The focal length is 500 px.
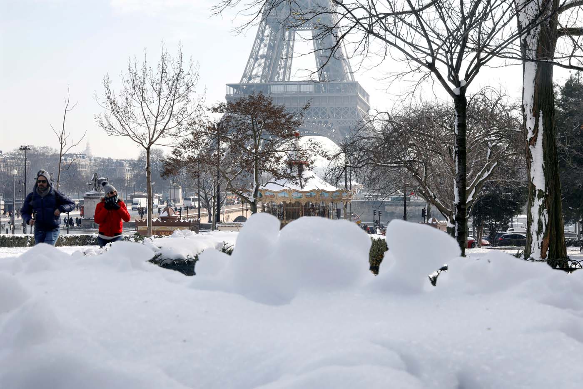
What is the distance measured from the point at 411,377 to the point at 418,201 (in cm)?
7800

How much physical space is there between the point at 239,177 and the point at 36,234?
20.1 meters

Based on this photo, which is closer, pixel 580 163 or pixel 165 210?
pixel 580 163

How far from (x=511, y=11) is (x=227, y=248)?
6127mm

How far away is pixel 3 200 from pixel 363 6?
79.7 m

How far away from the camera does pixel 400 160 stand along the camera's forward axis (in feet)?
49.0

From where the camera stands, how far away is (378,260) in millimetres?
8695

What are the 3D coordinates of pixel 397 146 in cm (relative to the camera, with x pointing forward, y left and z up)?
(1498, -318, 143)

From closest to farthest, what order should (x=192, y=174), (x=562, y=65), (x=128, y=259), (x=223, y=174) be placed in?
(x=128, y=259), (x=562, y=65), (x=223, y=174), (x=192, y=174)

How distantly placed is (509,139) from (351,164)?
450cm

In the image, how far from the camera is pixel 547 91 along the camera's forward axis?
279 inches

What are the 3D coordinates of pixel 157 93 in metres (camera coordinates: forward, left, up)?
(19.91, 5.34, 4.05)

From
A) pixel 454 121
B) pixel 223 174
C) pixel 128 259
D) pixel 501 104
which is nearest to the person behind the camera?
pixel 128 259

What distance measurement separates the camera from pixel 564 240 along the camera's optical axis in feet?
23.4

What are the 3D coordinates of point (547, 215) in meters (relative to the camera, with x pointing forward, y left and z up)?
(7.05, -3.62, -0.30)

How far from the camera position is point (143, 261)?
208 centimetres

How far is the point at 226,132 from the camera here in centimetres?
2166

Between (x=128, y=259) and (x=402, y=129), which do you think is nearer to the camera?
(x=128, y=259)

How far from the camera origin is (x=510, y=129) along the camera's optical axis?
13484 mm

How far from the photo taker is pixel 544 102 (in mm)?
7078

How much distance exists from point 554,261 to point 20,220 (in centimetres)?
5631

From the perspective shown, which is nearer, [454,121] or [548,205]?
[548,205]

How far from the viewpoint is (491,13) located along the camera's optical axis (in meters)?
7.26
